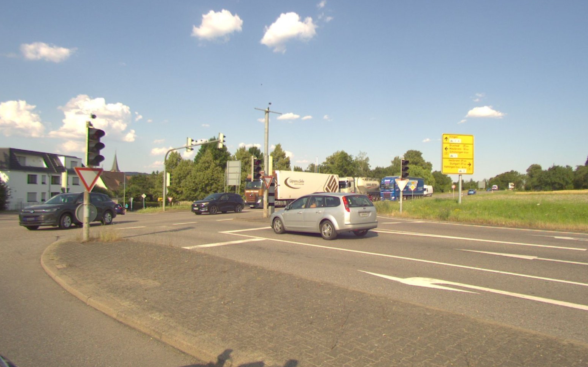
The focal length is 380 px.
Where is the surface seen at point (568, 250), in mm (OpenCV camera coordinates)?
(6871, 1624, 9147)

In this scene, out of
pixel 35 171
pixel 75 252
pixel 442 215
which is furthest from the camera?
pixel 35 171

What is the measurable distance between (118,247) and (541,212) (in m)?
17.9

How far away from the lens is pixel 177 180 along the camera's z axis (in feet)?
214

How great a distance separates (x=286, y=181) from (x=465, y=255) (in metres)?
33.7

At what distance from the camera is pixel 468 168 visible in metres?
23.7

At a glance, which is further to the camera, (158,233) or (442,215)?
(442,215)

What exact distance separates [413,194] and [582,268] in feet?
201

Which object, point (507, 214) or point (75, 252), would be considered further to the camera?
point (507, 214)

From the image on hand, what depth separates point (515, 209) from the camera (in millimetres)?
18809

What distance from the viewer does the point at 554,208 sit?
17.1m

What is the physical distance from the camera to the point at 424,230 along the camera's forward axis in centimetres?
1485

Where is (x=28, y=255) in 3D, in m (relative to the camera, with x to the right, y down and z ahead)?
(-6.65, 1.76, 9.88)

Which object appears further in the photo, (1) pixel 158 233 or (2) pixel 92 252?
(1) pixel 158 233

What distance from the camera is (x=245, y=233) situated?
48.8 feet

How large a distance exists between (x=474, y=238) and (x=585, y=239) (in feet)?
11.0

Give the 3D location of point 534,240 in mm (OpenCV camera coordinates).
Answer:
(7364, 1693, 11238)

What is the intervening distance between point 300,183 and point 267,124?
73.4 feet

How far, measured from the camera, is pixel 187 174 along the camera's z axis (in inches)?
2561

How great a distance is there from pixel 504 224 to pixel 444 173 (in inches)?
326

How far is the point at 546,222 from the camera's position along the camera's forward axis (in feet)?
47.2

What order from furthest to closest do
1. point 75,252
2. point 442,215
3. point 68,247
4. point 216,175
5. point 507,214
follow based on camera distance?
point 216,175
point 442,215
point 507,214
point 68,247
point 75,252

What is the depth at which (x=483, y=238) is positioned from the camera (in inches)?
466
